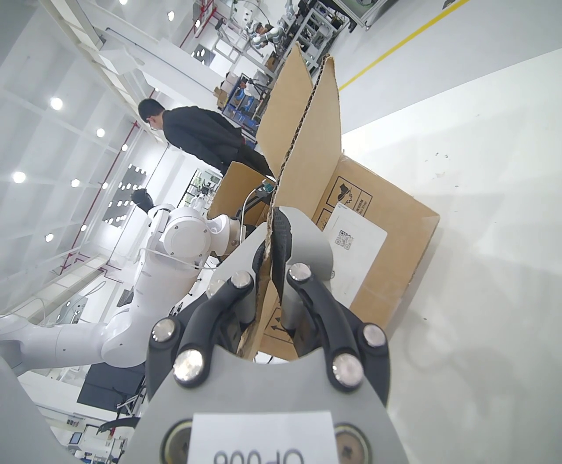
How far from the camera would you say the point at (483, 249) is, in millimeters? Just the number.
227

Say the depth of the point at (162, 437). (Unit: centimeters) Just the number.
4.5

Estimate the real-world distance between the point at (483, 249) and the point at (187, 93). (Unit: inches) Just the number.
206.5

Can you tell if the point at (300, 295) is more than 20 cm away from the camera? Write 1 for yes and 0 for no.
0

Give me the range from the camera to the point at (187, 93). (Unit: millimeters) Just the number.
4228

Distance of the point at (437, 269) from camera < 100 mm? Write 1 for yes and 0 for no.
0

